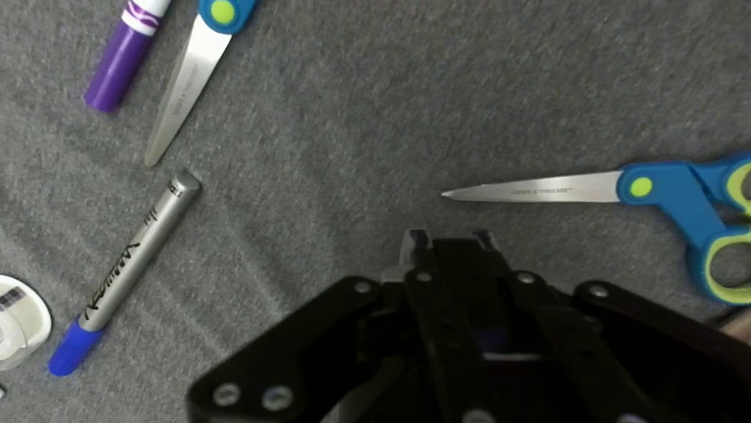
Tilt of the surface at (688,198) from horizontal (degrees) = 4°
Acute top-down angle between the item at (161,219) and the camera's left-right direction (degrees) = 50°
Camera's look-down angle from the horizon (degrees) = 68°
